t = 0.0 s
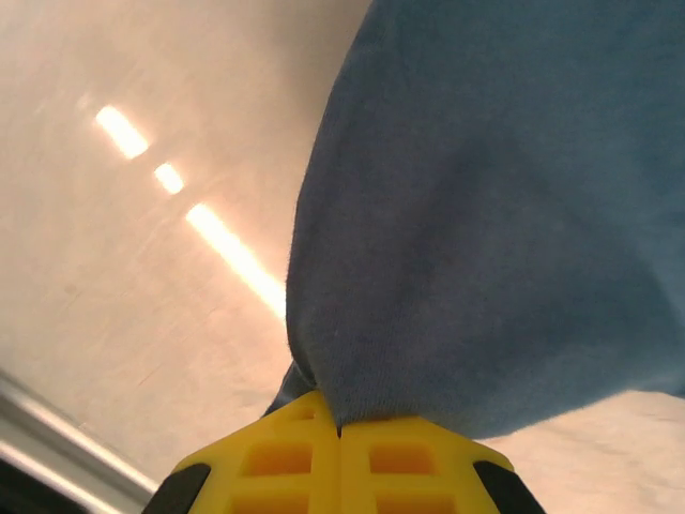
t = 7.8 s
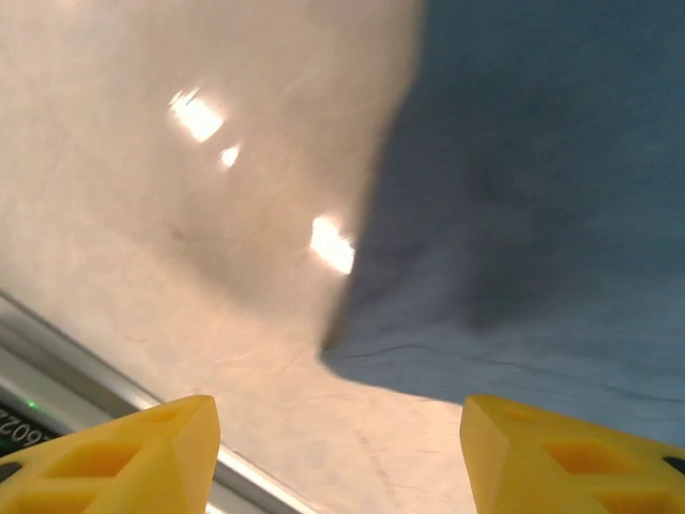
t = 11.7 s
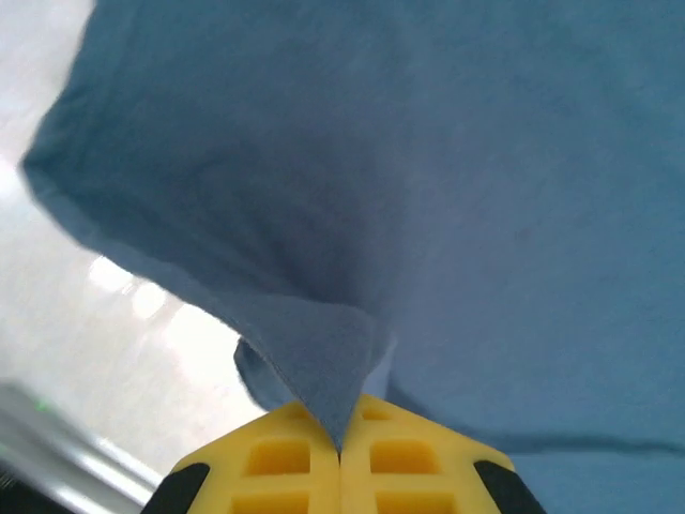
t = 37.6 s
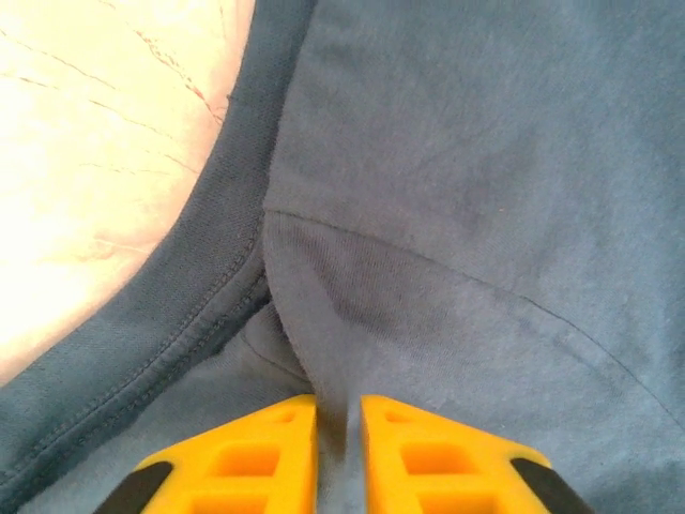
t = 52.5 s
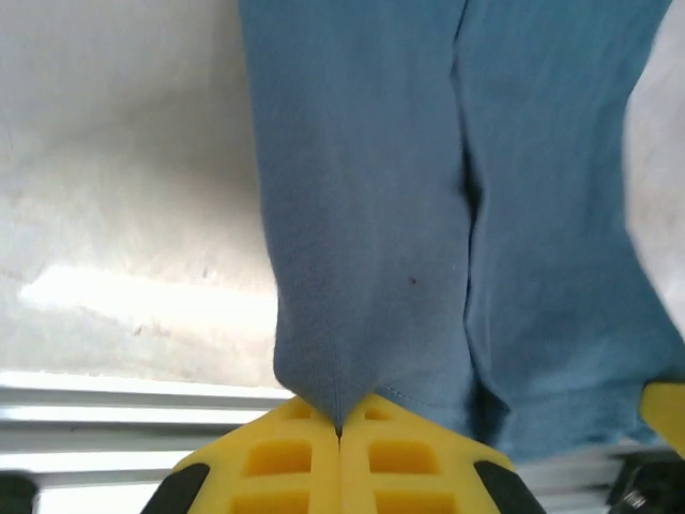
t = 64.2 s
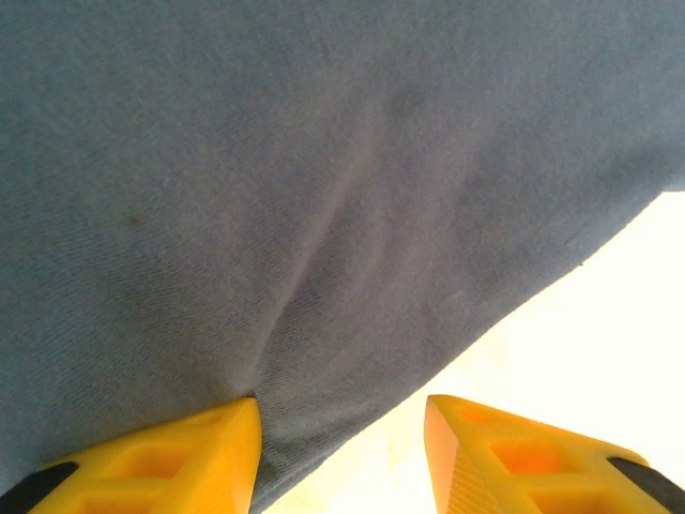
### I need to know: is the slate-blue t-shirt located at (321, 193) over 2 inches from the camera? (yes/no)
yes

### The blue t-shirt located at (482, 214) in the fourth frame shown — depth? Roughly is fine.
4 inches

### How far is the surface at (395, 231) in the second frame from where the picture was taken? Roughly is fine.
4 inches

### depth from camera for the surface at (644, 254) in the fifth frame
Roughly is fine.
11 inches

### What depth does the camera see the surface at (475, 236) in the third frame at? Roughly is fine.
9 inches

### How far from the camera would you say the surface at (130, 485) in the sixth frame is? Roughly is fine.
2 inches

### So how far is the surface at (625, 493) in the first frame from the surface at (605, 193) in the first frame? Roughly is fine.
7 inches

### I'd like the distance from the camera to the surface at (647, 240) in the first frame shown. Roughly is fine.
6 inches

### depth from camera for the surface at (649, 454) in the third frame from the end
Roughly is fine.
5 inches

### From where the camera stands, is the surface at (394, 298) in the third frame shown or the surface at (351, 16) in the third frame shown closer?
the surface at (351, 16) in the third frame shown

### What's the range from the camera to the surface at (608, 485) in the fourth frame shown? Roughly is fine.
5 inches

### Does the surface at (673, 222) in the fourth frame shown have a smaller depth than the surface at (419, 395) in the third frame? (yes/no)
yes

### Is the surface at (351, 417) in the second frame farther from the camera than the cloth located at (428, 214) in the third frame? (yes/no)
no

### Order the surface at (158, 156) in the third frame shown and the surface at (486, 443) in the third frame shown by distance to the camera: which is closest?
the surface at (158, 156) in the third frame shown

